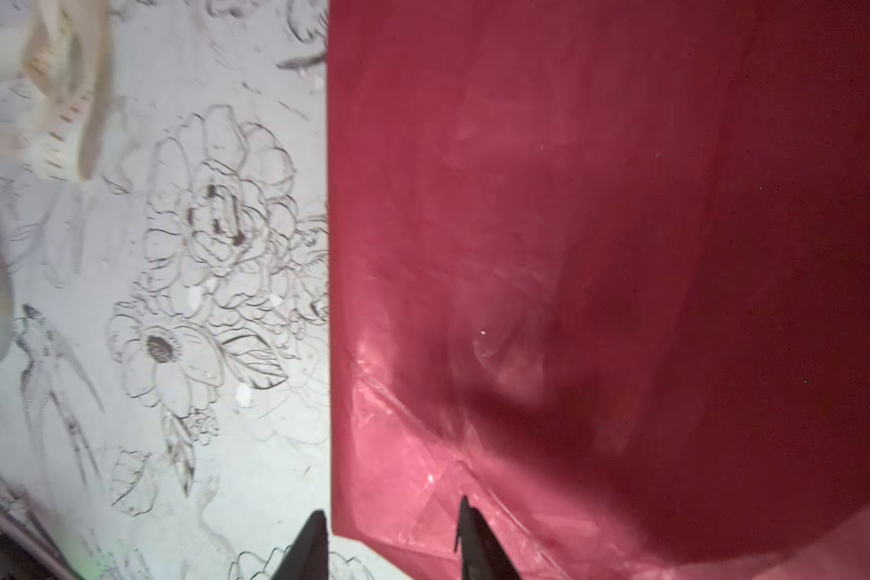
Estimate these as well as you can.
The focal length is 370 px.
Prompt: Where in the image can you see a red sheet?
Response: (616, 256)

